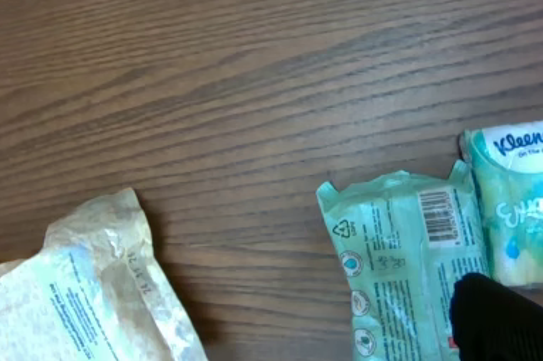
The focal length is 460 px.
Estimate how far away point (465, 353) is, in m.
0.089
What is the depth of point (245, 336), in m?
0.275
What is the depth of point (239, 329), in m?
0.277
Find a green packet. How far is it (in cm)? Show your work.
Location: (401, 219)
Endpoints: (352, 289), (487, 268)
Apparent size = sqrt((487 - 352)^2 + (289 - 268)^2) = 137 px
Physical size: about 6.4 cm
Depth = focal length * physical size / apparent size = 460 * 6.4 / 137 = 21.5 cm
